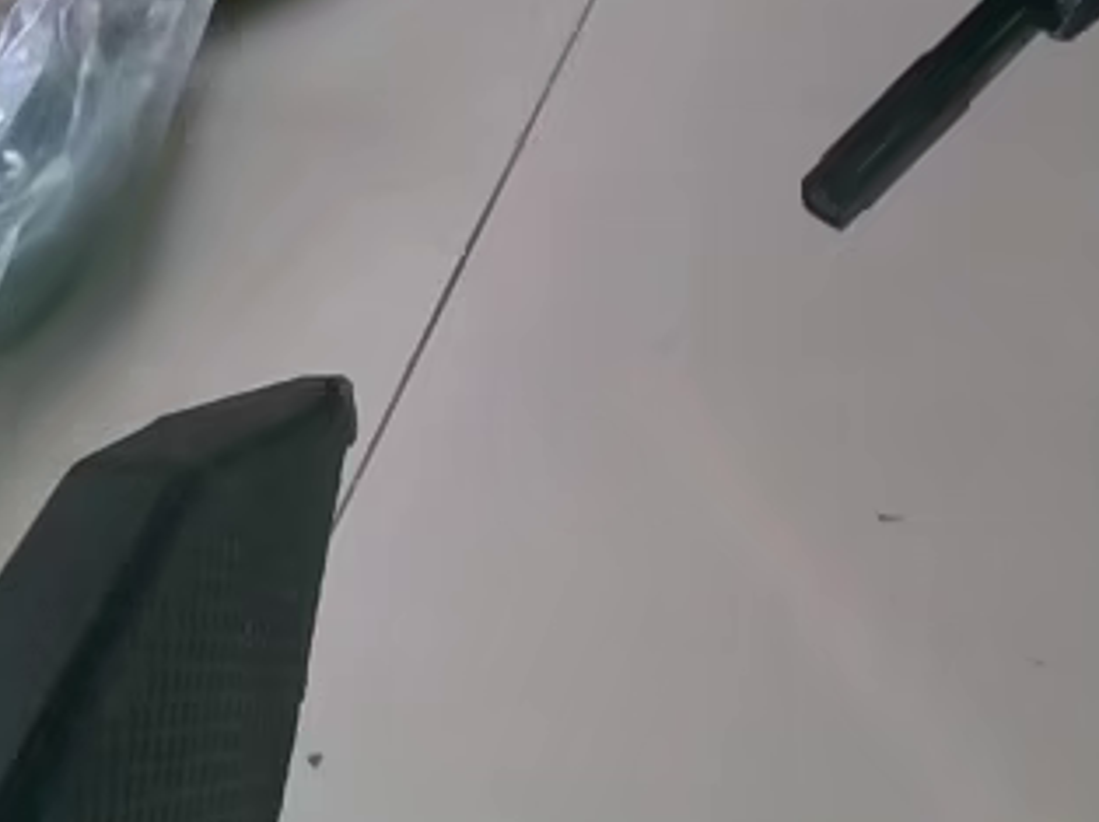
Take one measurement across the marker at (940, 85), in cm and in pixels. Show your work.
Real span ≈ 4.5 cm
Edges: (812, 214), (1025, 1)
Span in pixels = √((1025 − 812)² + (214 − 1)²) = 301 px
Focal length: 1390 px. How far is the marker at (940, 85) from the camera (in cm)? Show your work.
Distance from the camera = focal length × real span / span in pixels = 1390 × 4.5 / 301 = 20.8 cm
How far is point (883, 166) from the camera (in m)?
0.205
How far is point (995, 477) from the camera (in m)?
0.223
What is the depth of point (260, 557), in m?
0.082
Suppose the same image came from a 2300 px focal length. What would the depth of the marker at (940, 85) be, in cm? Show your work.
Distance from the camera = focal length × real span / span in pixels = 2300 × 4.5 / 301 = 34.4 cm
